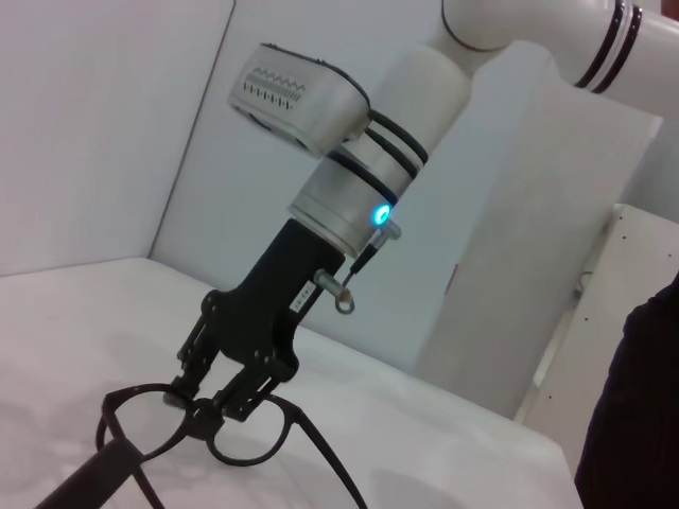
the spot at x=197, y=397 camera distance (cm): 54.6
d(the spot at x=72, y=459, the spot at x=157, y=212) (cm): 50.7
the spot at x=157, y=212 camera distance (cm): 86.3
line length the spot at x=307, y=270 to the spot at x=197, y=397 (cm): 19.6
sensor-to-spot at x=307, y=270 distance (cm): 41.5
